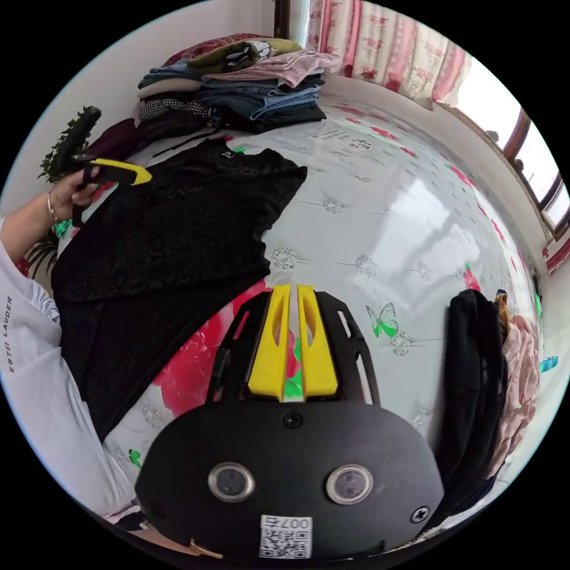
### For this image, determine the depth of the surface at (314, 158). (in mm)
It's 358 mm away.

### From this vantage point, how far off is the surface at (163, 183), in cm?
30.1 cm from the camera.

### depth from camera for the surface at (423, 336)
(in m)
Around 0.208 m.

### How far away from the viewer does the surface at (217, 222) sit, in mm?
Approximately 260 mm.

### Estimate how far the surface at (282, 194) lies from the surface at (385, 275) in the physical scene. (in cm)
~22.9 cm

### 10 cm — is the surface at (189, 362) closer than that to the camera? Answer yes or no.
No.

